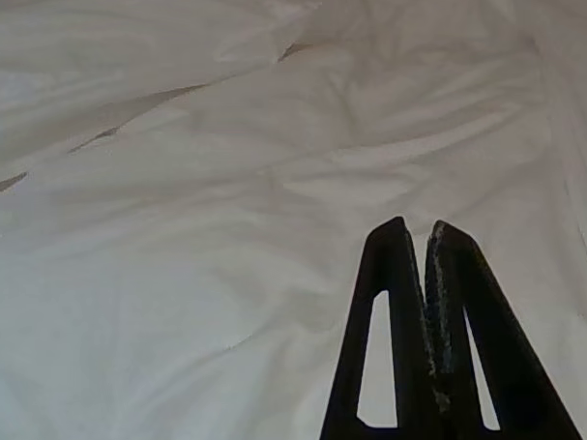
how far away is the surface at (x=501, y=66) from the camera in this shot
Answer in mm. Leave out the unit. 556
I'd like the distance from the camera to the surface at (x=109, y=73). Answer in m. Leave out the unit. 0.499
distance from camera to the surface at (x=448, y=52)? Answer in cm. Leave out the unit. 61.6
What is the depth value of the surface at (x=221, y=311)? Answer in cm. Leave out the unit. 38.3
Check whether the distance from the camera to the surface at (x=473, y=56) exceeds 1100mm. No
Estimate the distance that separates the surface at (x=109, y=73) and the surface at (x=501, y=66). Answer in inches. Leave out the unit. 13.0
